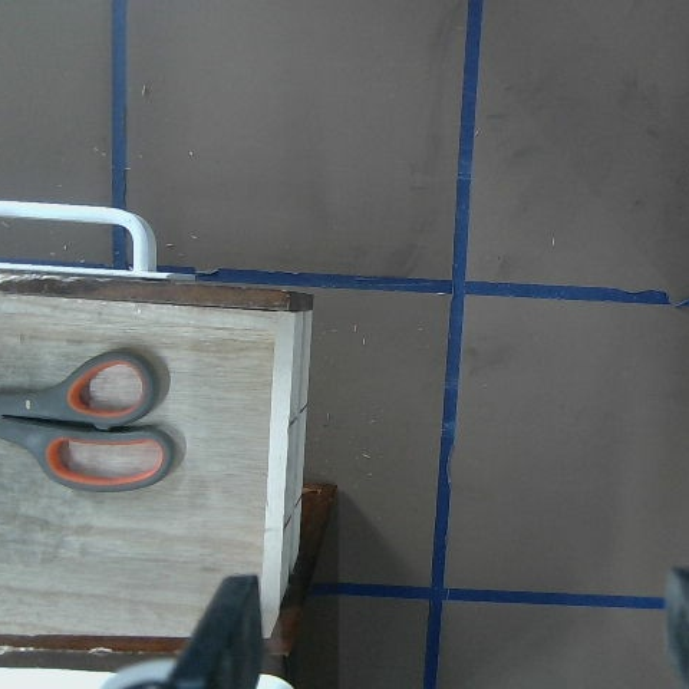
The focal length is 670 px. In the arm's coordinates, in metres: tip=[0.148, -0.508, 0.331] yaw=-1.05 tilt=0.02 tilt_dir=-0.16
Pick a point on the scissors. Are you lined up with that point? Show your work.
Scissors: at (69, 422)
Spot straight below the gripper: (424, 384)
Gap right in the picture ≈ -0.198 m
Gap up in the picture ≈ 0.002 m
Picture right, in the arm's axes = (cos(yaw), sin(yaw)) = (cos(-1.05), sin(-1.05)) = (0.498, -0.867)
Picture up, in the arm's axes = (-sin(yaw), cos(yaw)) = (0.867, 0.498)
Move = gap right × picture right + gap up × picture up = -0.198 × (0.498, -0.867) + 0.002 × (0.867, 0.498) = (-0.097, 0.173) m
New position = tip + move = (0.148, -0.508) + (-0.097, 0.173) = (0.051, -0.335) m
Distance to move = √((-0.097)² + 0.173²) = 0.198 m
Lined up (within 0.02 m)? 0.198 ≥ 0.02, so no
